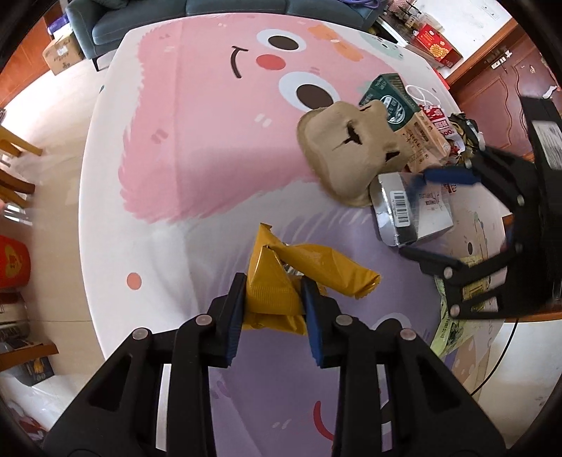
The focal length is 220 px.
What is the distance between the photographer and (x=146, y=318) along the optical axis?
13.2 cm

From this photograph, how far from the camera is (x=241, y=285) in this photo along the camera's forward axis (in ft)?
0.341

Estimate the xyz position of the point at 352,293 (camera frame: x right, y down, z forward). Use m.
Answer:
(0.045, 0.041, 0.119)

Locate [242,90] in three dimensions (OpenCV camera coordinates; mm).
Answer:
(-37, -142, 194)

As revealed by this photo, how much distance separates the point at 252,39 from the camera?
8.71 inches

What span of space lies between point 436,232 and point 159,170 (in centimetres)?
26.3

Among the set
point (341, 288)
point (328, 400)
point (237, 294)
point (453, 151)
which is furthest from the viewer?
point (453, 151)

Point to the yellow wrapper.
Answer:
(281, 278)

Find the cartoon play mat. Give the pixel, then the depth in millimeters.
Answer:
(210, 133), 176 millimeters

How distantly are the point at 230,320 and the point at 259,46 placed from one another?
0.314 m

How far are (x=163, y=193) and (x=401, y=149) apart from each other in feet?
0.666

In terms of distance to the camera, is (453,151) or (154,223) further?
(453,151)

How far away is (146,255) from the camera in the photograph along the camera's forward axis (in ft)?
0.468

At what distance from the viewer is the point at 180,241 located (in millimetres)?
151

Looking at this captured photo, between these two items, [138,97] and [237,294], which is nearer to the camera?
[237,294]

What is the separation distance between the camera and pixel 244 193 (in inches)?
6.72

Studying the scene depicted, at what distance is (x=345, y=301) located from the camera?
0.168 m

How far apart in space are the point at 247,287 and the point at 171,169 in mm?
120

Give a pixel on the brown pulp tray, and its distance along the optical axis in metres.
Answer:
[347,148], 0.158 metres

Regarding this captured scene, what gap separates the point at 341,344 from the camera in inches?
2.67
